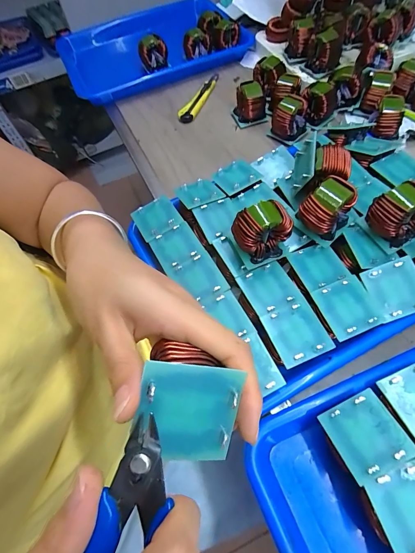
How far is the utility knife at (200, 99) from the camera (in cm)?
50.8
